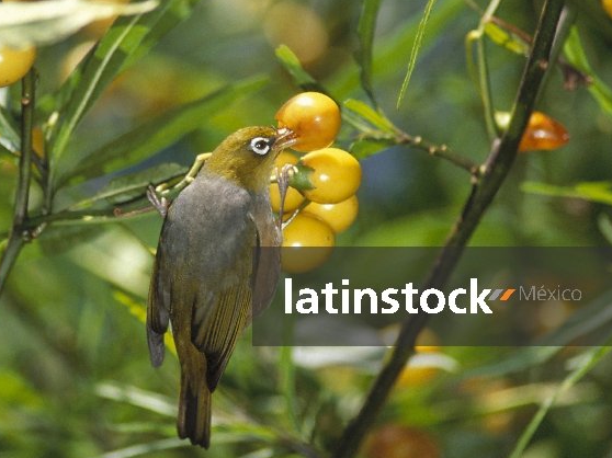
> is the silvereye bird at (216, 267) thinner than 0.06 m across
yes
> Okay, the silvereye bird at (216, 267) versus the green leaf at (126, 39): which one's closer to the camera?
silvereye bird
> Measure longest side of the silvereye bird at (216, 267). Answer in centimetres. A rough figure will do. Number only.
10
